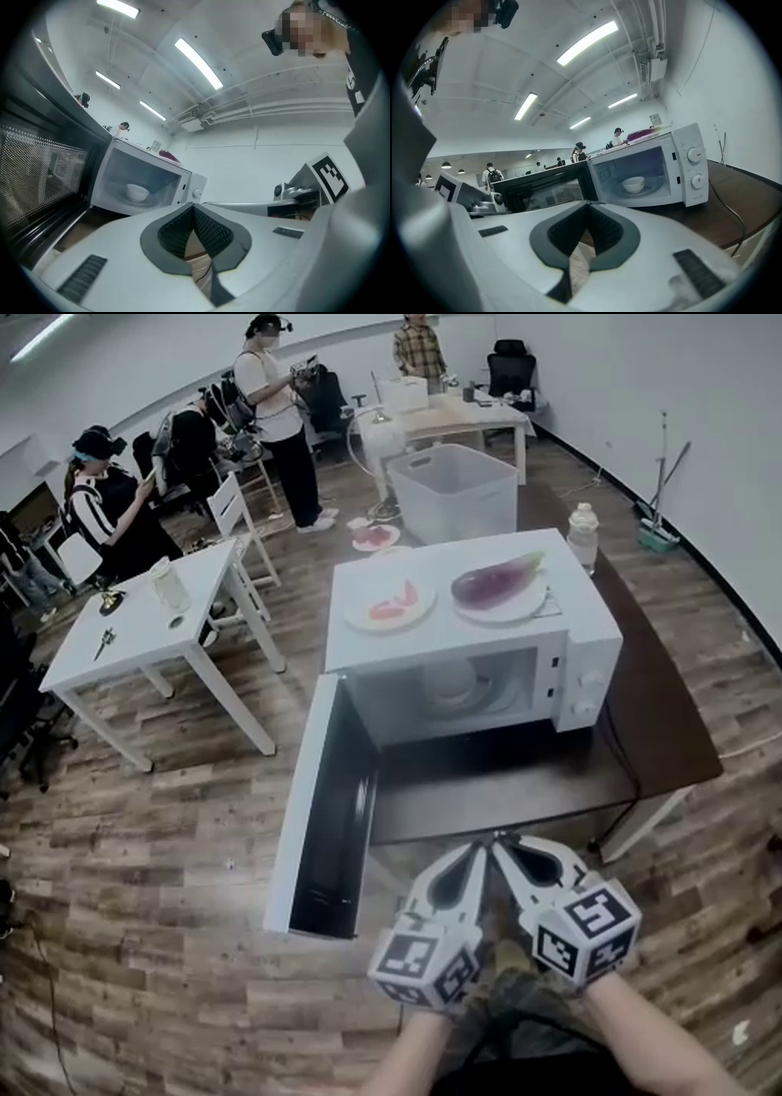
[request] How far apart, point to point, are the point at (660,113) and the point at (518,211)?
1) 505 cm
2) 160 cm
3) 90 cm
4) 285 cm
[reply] 1)
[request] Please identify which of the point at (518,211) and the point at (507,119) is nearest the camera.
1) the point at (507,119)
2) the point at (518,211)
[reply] 2)
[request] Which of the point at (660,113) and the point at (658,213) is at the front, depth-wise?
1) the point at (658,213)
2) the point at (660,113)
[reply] 1)
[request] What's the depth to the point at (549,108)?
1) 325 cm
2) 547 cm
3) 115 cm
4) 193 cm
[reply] 1)
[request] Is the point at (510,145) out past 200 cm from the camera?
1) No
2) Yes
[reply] 2)
